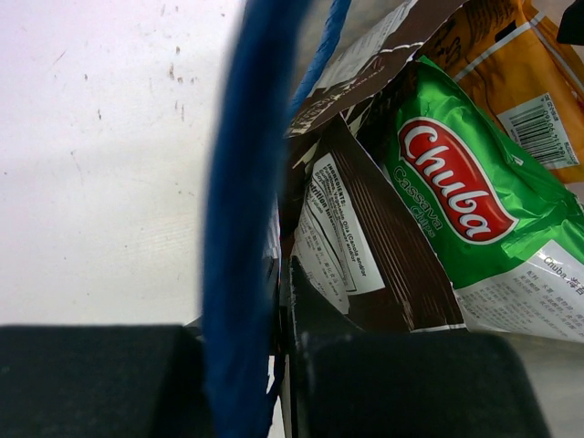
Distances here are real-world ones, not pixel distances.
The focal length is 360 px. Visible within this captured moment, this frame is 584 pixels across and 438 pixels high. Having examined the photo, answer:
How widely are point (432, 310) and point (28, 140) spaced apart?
439 millimetres

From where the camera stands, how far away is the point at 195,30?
1.370 feet

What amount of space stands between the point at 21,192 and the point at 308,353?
44.7 cm

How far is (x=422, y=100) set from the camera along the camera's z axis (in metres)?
0.17

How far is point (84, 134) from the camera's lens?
388 mm

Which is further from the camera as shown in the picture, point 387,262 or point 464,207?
point 464,207

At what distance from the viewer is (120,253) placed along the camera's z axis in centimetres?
37.3

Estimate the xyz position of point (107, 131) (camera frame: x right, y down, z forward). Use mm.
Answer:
(-211, -100, 390)

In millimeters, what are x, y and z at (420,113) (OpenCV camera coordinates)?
(61, -54, 176)

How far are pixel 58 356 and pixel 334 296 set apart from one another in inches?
5.56

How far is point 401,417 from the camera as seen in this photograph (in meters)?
0.03

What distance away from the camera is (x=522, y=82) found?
0.613 feet

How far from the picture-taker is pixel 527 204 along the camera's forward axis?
0.16m

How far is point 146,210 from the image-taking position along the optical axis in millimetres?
382

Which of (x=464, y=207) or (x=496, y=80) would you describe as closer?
(x=464, y=207)

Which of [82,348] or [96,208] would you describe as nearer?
[82,348]

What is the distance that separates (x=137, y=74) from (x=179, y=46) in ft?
0.19
